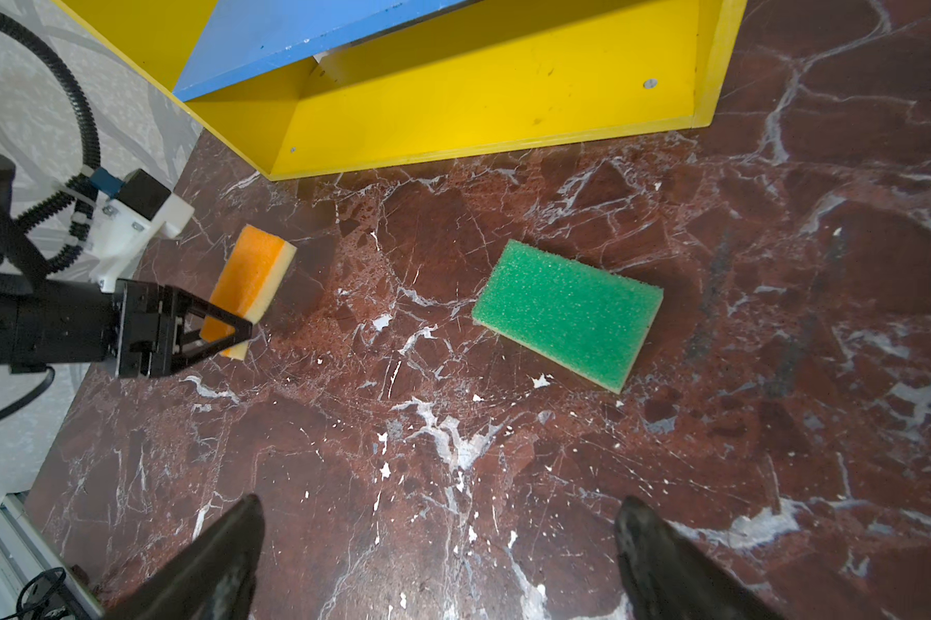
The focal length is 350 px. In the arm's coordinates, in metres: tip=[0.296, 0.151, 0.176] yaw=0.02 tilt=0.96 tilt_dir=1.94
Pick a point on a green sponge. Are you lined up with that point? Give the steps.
Green sponge: pixel (570, 310)
Spot straight below the gripper: (548, 492)
Gap right in the image ~ 0.031 m
Gap up in the image ~ 0.109 m
Image right, in the arm's axes = (cos(yaw), sin(yaw)) = (cos(0.02), sin(0.02)) = (1.000, 0.020)
Image up, in the arm's axes = (-sin(yaw), cos(yaw)) = (-0.020, 1.000)
Move = gap right * image right + gap up * image up = 0.031 * (1.000, 0.020) + 0.109 * (-0.020, 1.000) = (0.029, 0.110) m
Goal = tip + move = (0.296, 0.151) + (0.029, 0.110) = (0.325, 0.261) m
Distance to move = sqrt(0.029**2 + 0.110**2) = 0.114 m
Lined up (within 0.02 m)? 0.114 >= 0.02, so no
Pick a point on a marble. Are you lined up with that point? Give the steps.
Marble: pixel (439, 463)
Spot straight below the gripper: (548, 492)
Gap right in the image ~ -0.081 m
Gap up in the image ~ 0.018 m
Image right, in the arm's axes = (cos(yaw), sin(yaw)) = (cos(0.02), sin(0.02)) = (1.000, 0.020)
Image up, in the arm's axes = (-sin(yaw), cos(yaw)) = (-0.020, 1.000)
Move = gap right * image right + gap up * image up = -0.081 * (1.000, 0.020) + 0.018 * (-0.020, 1.000) = (-0.081, 0.016) m
Goal = tip + move = (0.296, 0.151) + (-0.081, 0.016) = (0.215, 0.167) m
Distance to move = sqrt((-0.081)**2 + 0.016**2) = 0.083 m
Lined up (within 0.02 m)? 0.083 >= 0.02, so no
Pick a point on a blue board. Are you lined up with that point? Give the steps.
Blue board: pixel (262, 33)
Spot straight below the gripper: (548, 492)
Gap right in the image ~ -0.191 m
Gap up in the image ~ 0.361 m
Image right, in the arm's axes = (cos(yaw), sin(yaw)) = (cos(0.02), sin(0.02)) = (1.000, 0.020)
Image up, in the arm's axes = (-sin(yaw), cos(yaw)) = (-0.020, 1.000)
Move = gap right * image right + gap up * image up = -0.191 * (1.000, 0.020) + 0.361 * (-0.020, 1.000) = (-0.198, 0.357) m
Goal = tip + move = (0.296, 0.151) + (-0.198, 0.357) = (0.098, 0.508) m
Distance to move = sqrt((-0.198)**2 + 0.357**2) = 0.408 m
Lined up (within 0.02 m)? 0.408 >= 0.02, so no
